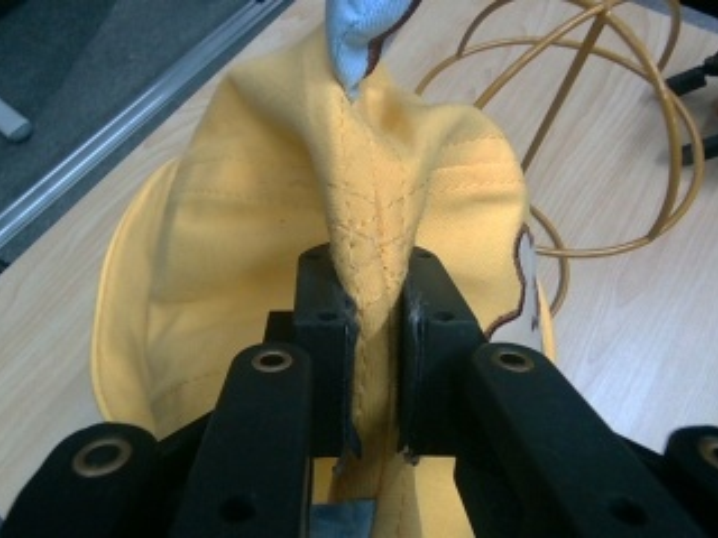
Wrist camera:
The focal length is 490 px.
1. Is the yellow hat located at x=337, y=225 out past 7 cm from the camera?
Yes.
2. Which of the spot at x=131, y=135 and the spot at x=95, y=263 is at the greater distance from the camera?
The spot at x=131, y=135.
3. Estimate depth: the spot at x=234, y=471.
5.1 cm.
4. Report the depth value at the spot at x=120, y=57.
140.6 cm.
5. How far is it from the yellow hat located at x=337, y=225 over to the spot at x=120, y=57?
162.8 cm.
